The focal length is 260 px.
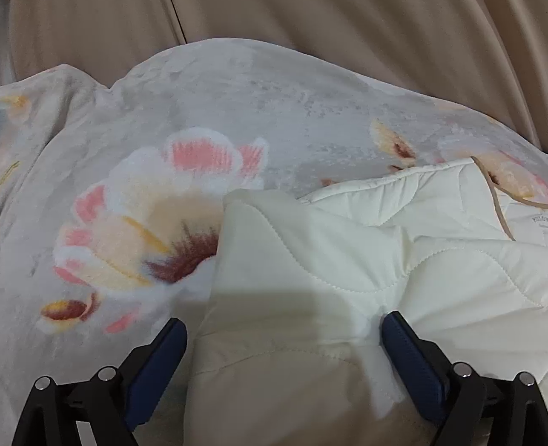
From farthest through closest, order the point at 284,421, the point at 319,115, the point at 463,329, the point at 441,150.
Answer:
the point at 319,115 > the point at 441,150 > the point at 463,329 > the point at 284,421

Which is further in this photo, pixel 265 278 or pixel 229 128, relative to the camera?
pixel 229 128

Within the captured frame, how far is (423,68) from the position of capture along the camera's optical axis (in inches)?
10.50

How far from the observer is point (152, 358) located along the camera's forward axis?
2.98 inches

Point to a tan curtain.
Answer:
(324, 18)

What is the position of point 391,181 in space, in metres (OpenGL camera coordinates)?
(0.072, 0.027, -0.150)

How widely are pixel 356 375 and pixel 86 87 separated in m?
0.55

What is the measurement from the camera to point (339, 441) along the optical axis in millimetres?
67

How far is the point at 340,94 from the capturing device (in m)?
0.29

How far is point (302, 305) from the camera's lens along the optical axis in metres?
0.11

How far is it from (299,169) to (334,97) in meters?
0.14

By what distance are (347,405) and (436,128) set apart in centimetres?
29.8

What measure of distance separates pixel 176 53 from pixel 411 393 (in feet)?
1.34

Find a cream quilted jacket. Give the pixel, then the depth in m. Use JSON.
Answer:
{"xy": [431, 265], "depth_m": 0.116}

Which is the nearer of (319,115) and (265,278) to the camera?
(265,278)

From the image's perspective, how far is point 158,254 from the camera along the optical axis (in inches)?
6.18

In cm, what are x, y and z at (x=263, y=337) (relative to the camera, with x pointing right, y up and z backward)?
(-0.4, -4.6, -9.9)

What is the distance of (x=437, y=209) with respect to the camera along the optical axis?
0.14 metres

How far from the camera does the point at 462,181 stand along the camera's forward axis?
0.15 m
